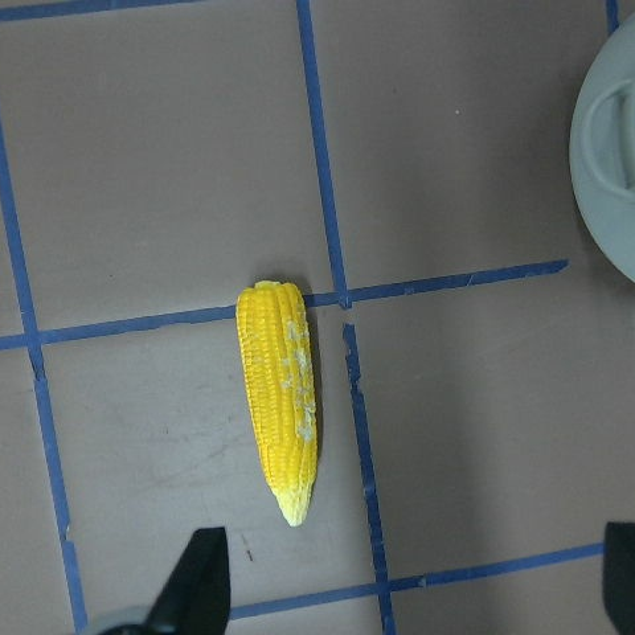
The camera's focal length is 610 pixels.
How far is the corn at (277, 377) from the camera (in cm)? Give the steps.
True size ~ 18.5 cm
Endpoints: (267, 282), (294, 526)
Size in the image = sqrt((294 - 267)**2 + (526 - 282)**2) = 245 px
Distance from the camera = focal length * true size / size in the image = 610 * 18.5 / 245 = 46.1 cm
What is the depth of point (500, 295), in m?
0.492
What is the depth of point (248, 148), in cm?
47.1
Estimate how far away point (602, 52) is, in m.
0.431
